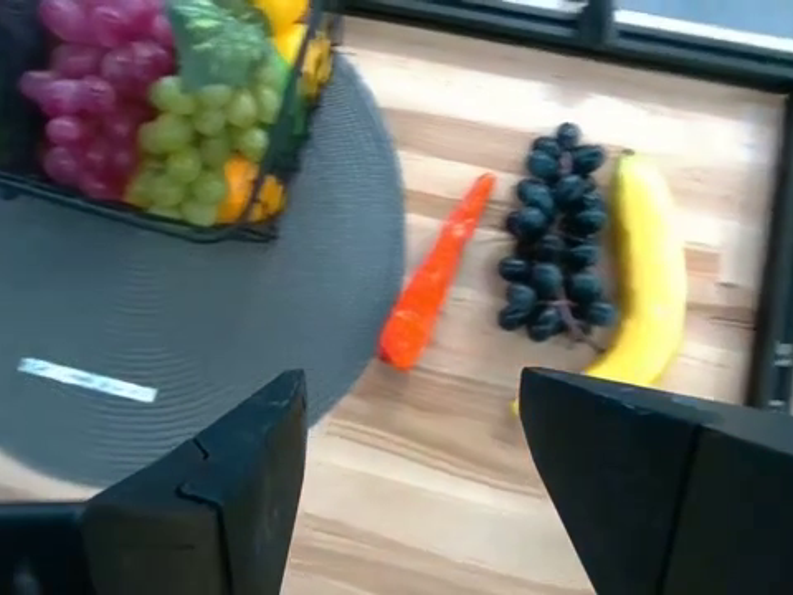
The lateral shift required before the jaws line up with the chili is 30 millimeters right.
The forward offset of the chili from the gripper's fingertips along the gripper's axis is 240 millimeters.
